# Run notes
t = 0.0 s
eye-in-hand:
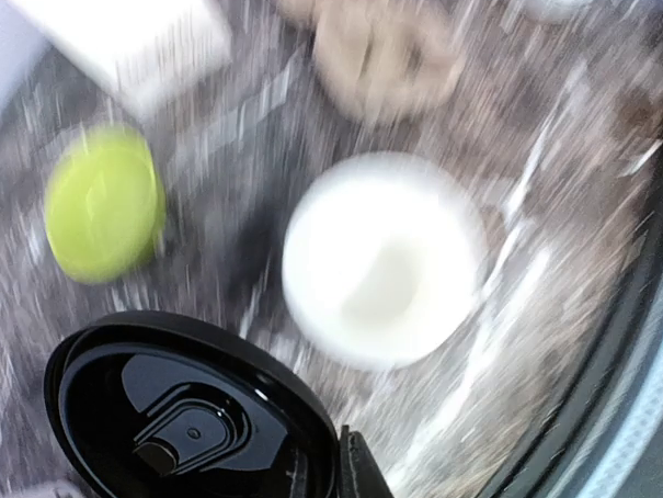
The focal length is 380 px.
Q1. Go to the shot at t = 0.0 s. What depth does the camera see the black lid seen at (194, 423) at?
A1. 3.7 inches.

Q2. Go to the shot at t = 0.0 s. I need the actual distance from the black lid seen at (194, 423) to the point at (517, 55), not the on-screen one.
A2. 15.9 inches.

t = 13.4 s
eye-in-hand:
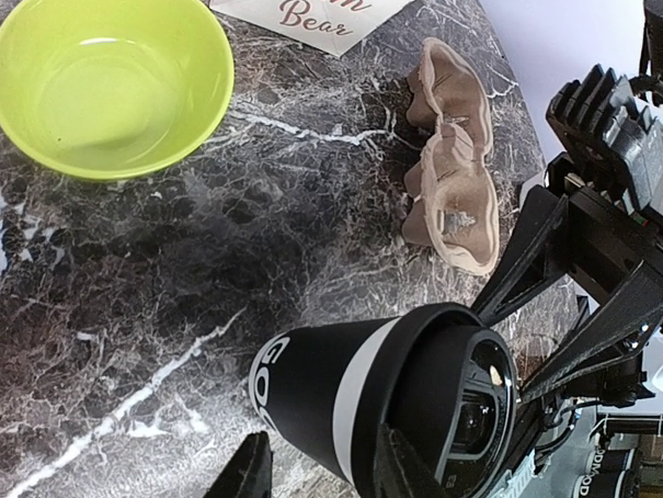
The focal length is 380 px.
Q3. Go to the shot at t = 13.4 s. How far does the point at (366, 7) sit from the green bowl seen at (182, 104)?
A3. 5.6 inches.

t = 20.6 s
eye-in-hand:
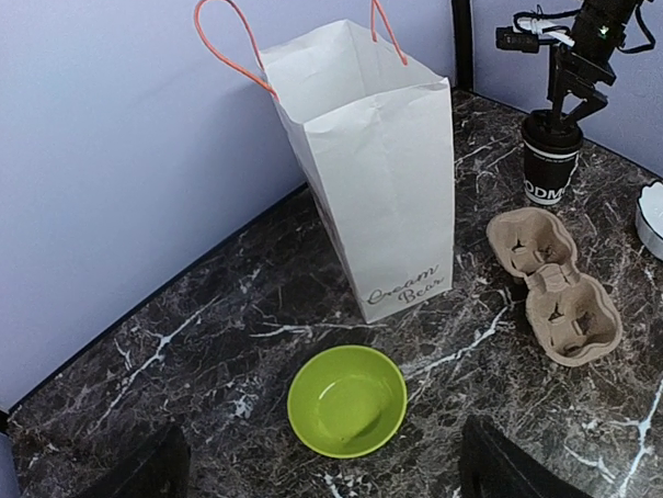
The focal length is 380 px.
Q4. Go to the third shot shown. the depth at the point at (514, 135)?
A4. 23.9 inches.

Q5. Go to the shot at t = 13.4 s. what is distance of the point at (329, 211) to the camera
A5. 9.8 inches.

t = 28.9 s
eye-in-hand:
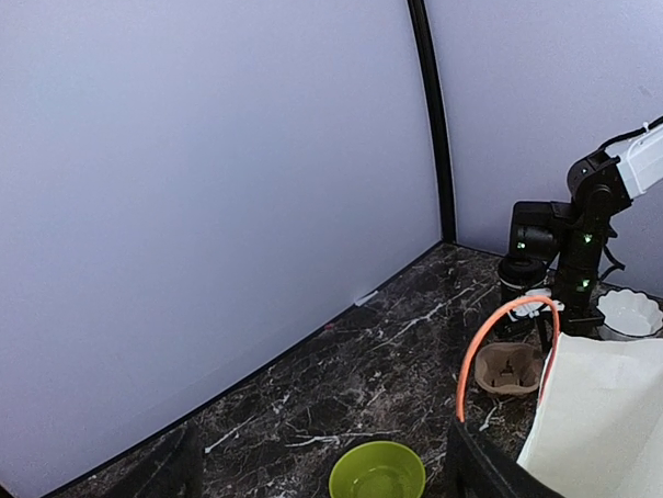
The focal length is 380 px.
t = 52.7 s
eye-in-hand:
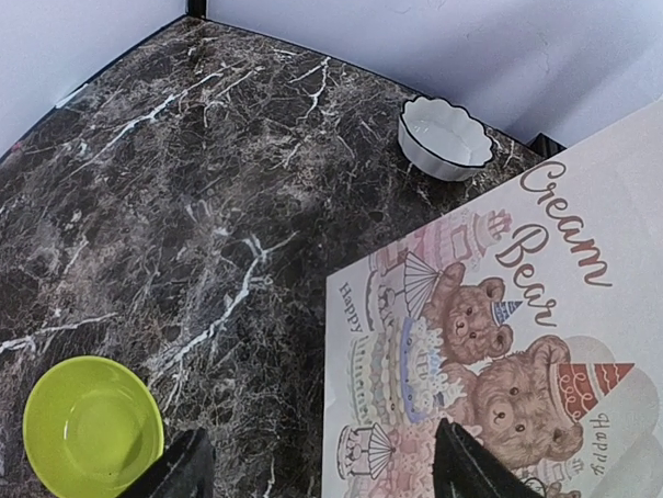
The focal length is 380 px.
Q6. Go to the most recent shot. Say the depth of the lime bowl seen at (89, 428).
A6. 9.1 inches.

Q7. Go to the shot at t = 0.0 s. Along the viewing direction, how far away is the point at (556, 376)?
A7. 10.1 inches.

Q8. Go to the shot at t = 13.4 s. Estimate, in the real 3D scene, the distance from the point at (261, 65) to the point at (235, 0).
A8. 2.0 inches.

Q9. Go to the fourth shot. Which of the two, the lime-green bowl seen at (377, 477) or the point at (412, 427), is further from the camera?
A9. The point at (412, 427).

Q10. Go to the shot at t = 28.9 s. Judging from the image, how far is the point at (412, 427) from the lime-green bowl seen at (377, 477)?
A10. 4.0 inches.

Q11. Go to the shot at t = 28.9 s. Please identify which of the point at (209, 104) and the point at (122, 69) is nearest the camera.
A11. The point at (122, 69).

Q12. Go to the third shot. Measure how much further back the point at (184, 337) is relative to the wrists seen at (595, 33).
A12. 7.2 inches.

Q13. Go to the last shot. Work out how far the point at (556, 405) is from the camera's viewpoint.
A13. 5.5 inches.

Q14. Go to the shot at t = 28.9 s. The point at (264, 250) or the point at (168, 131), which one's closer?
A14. The point at (168, 131).

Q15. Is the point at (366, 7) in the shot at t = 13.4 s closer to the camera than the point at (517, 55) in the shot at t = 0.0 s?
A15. Yes.

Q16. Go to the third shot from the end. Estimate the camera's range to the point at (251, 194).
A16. 23.5 inches.

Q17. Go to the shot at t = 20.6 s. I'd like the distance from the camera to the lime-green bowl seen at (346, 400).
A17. 14.4 inches.

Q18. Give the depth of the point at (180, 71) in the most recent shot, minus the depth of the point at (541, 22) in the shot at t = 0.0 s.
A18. 6.5 inches.

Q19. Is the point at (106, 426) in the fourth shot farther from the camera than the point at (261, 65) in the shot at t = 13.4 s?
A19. Yes.

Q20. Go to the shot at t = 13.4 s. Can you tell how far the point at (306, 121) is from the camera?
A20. 9.8 inches.

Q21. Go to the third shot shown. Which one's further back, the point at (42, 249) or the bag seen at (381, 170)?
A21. The point at (42, 249).

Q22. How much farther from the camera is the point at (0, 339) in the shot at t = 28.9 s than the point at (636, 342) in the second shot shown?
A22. 9.4 inches.

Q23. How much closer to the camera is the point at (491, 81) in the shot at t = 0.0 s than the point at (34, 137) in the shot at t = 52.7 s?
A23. 2.3 inches.

